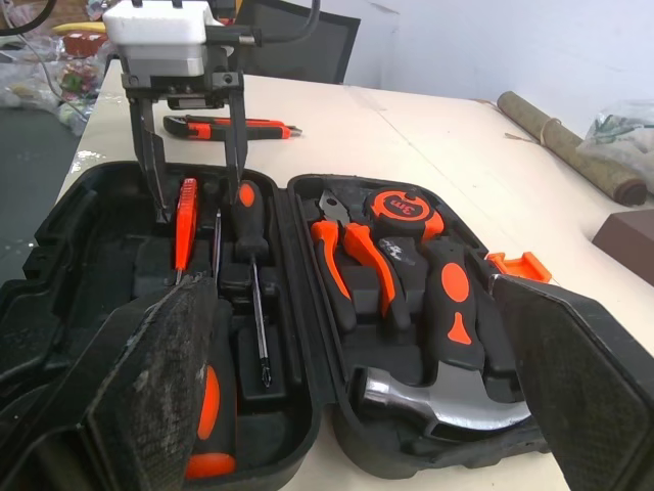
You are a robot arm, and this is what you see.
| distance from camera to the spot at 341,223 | 29.9 cm |
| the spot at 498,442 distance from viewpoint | 17.3 cm |
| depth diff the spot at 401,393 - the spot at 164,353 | 12.0 cm |
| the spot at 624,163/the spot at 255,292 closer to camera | the spot at 255,292 |
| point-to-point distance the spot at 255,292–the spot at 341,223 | 9.9 cm |
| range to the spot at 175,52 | 20.0 cm |
